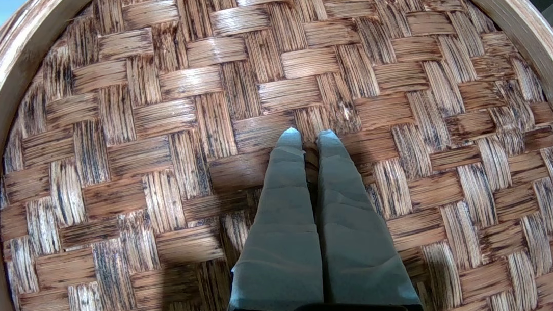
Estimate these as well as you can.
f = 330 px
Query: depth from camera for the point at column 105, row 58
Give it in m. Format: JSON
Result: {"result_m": 0.136}
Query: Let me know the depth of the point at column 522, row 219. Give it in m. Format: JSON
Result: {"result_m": 0.142}
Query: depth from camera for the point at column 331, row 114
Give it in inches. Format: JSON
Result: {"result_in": 5.5}
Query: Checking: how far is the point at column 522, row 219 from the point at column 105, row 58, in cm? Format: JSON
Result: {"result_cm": 19.1}
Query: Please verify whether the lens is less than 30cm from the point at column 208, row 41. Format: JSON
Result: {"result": true}
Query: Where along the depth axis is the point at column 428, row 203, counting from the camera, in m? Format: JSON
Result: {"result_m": 0.139}
